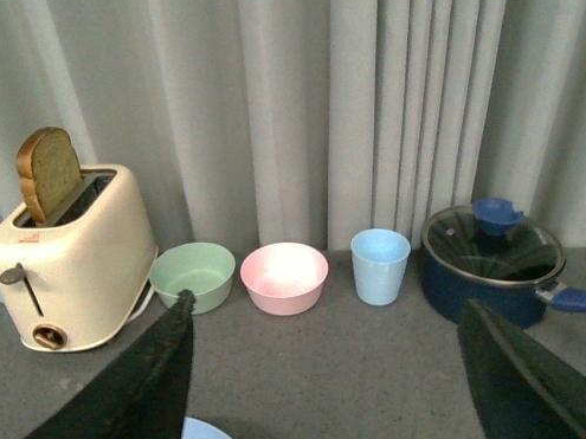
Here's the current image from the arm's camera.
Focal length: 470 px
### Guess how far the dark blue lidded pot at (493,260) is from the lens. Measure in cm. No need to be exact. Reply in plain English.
Somewhere near 56 centimeters.

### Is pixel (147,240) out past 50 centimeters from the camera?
yes

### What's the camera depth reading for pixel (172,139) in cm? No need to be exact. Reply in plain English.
Roughly 66 centimeters.

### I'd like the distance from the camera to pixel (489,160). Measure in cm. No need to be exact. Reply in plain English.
Roughly 70 centimeters.

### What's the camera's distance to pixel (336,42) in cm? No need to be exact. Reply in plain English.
That's 56 centimeters.

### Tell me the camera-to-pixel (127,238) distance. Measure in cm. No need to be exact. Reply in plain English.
Depth: 60 centimeters.

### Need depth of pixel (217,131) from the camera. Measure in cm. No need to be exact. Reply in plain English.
The depth is 65 centimeters.

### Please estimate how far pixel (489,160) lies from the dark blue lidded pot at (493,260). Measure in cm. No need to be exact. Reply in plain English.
approx 20 centimeters

